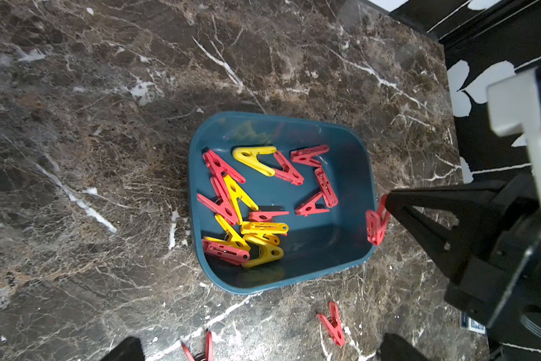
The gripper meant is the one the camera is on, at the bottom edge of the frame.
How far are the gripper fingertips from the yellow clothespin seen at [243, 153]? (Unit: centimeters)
24.0 cm
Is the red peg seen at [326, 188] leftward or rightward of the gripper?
Right
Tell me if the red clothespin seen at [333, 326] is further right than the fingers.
Yep
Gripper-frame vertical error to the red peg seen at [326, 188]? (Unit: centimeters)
4.9 cm down
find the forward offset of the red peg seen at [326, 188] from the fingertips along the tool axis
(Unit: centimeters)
26.3 cm
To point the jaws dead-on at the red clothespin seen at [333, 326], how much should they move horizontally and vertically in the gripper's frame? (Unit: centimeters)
10.6 cm to the right and 20.8 cm down
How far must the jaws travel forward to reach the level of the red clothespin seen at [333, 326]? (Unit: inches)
6.9 in
